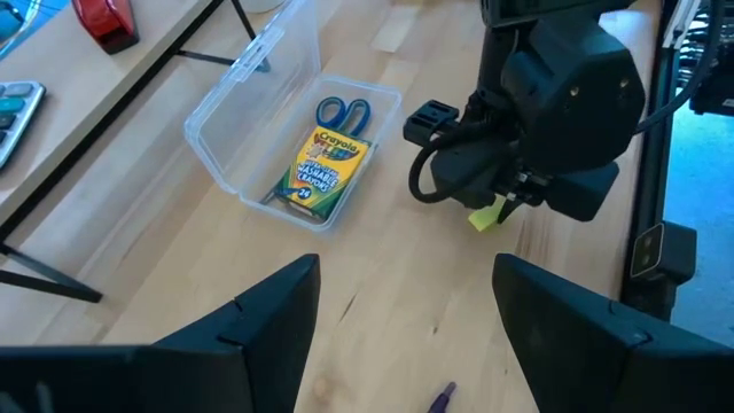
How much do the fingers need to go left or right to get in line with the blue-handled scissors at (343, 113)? 48mm left, more or less.
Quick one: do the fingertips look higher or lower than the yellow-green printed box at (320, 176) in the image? The fingertips are lower in the image.
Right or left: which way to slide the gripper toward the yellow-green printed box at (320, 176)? Looks like left.
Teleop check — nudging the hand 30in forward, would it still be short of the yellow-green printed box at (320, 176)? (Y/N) N
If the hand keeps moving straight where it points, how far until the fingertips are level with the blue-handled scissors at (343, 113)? 428mm from the fingertips.
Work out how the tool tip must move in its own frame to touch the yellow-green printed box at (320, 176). You'd move 69mm left, 54mm down and 324mm forward.
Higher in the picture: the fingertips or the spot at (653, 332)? In the picture, the fingertips appear higher than the spot at (653, 332).
